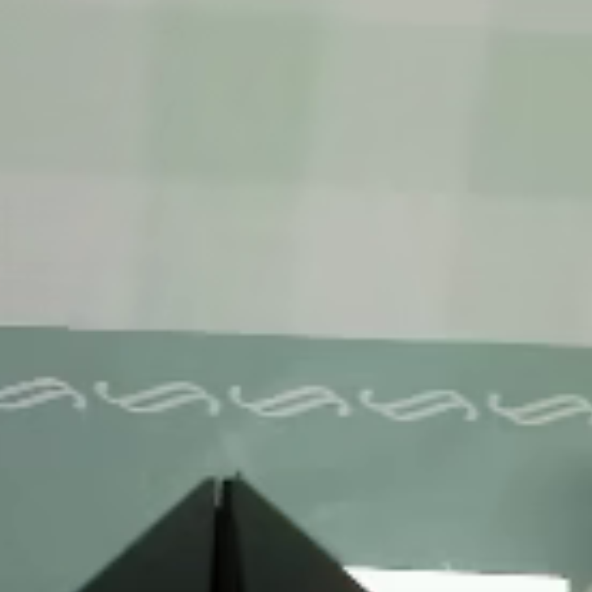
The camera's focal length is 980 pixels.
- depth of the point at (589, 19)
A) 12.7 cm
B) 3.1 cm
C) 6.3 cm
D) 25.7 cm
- D)
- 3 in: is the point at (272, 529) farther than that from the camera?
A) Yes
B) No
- A)
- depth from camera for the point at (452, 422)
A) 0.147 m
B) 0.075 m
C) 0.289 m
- C)
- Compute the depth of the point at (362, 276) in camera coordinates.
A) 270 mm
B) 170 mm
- A)
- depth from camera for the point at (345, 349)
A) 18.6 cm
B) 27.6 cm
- B)
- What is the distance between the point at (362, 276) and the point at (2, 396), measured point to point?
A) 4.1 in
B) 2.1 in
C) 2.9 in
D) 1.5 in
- A)
